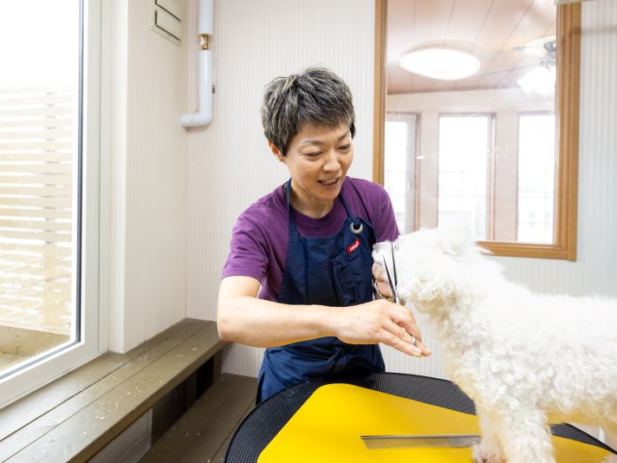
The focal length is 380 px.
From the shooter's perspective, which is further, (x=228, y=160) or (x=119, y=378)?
(x=228, y=160)

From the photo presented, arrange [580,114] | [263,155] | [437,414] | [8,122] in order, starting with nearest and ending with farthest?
[437,414], [8,122], [580,114], [263,155]

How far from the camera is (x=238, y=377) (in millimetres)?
2090

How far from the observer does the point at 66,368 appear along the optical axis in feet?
4.90

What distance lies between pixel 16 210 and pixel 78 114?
45 centimetres

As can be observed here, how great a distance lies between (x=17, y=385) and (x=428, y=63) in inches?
81.1

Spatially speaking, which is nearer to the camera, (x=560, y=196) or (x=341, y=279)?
(x=341, y=279)

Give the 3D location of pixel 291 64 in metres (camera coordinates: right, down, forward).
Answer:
(-0.08, -0.83, 1.91)

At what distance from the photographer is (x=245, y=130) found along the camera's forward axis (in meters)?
1.98

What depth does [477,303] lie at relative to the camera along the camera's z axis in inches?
26.5

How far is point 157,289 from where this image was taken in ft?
6.27

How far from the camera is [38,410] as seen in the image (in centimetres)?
123

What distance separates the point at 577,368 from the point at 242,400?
160 cm

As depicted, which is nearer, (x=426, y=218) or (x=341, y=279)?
(x=341, y=279)

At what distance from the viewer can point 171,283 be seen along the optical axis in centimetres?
202

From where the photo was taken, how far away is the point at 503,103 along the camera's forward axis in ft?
5.59

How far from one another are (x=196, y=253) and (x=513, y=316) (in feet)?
5.79

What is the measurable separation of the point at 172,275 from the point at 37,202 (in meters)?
0.75

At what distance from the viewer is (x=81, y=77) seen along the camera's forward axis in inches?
60.7

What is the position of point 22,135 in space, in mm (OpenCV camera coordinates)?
(-1026, -343, 1367)

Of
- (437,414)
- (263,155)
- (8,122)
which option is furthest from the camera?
(263,155)

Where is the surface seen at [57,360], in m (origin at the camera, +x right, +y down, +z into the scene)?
(-0.95, 0.49, 1.45)

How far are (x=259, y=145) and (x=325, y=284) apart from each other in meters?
1.14
